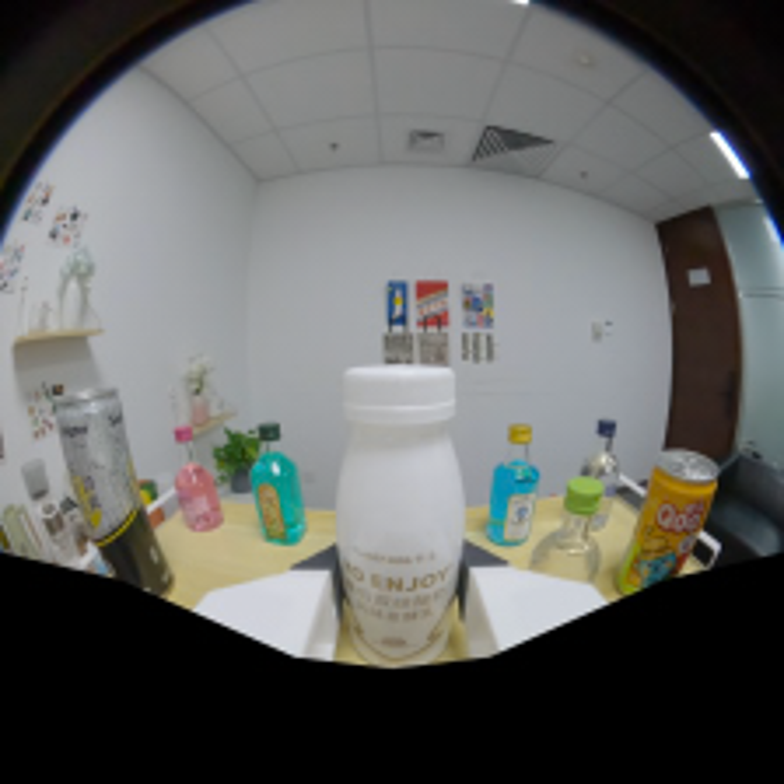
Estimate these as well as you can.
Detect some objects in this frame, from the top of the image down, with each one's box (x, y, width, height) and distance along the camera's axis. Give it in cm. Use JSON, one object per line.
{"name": "clear bottle dark cap", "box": [598, 420, 18, 18], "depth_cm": 20.8}
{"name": "teal green bottle", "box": [252, 424, 52, 122], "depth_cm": 21.5}
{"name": "blue liquor bottle", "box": [486, 424, 53, 122], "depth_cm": 20.6}
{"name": "pink bottle", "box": [175, 427, 49, 105], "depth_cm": 22.0}
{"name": "green potted plant", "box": [214, 427, 45, 67], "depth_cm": 123.1}
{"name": "clear bottle green cap", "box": [564, 476, 42, 38], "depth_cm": 10.7}

